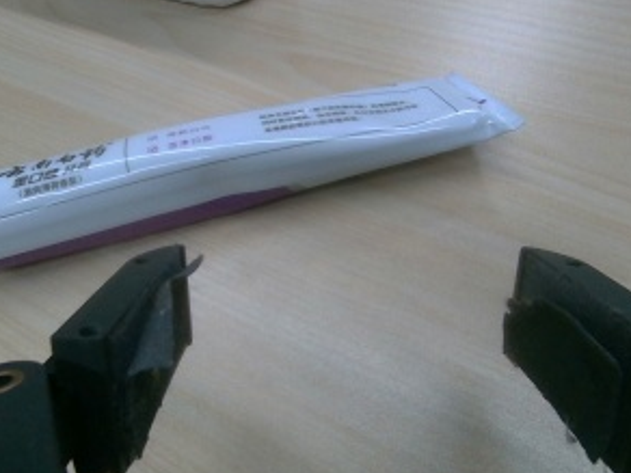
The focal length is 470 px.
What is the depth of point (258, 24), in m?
0.223
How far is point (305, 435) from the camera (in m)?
0.123
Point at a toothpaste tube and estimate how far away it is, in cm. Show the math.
Location: (173, 171)
Endpoints: (182, 123), (204, 213)
Span in the image = sqrt((204 - 182)**2 + (213 - 123)**2) = 93 px
Real span ~ 3.0 cm
Distance from the camera = focal length * real span / span in the image = 470 * 3.0 / 93 = 15.2 cm
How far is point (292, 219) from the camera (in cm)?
16.1
